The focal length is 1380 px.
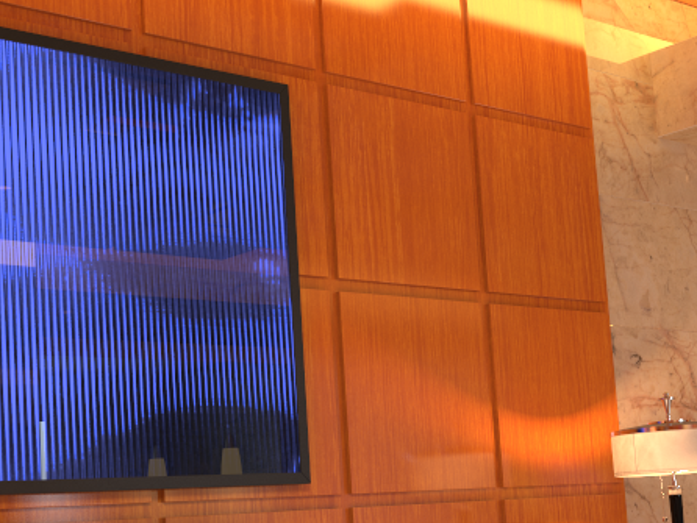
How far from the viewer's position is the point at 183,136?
187 inches

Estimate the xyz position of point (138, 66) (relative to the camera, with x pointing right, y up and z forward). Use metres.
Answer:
(-0.70, 0.65, 4.68)

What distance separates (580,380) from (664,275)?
2.94ft

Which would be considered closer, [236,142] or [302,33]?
[236,142]

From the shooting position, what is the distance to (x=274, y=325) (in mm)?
4855

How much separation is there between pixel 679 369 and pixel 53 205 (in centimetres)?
332

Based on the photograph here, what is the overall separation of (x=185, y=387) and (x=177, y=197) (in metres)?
0.65

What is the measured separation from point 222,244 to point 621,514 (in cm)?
231

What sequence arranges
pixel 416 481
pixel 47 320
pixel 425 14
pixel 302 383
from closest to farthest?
pixel 47 320 → pixel 302 383 → pixel 416 481 → pixel 425 14

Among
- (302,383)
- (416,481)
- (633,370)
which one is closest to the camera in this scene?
(302,383)

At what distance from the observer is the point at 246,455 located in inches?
184

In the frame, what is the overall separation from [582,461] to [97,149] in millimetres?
2551

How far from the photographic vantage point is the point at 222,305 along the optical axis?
4728 mm

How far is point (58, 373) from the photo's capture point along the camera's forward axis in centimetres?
428

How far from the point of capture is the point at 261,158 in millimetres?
4957

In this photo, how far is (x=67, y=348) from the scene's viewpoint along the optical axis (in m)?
4.31

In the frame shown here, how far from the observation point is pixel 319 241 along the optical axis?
513 cm

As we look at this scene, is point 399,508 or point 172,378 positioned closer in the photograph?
point 172,378

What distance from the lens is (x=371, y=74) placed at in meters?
5.46

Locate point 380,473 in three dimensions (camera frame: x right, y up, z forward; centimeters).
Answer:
(12, -79, 511)

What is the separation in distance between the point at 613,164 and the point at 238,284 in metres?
2.36

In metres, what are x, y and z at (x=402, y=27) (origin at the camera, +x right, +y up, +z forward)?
(0.22, 0.94, 5.62)

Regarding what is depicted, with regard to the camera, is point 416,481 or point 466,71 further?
point 466,71
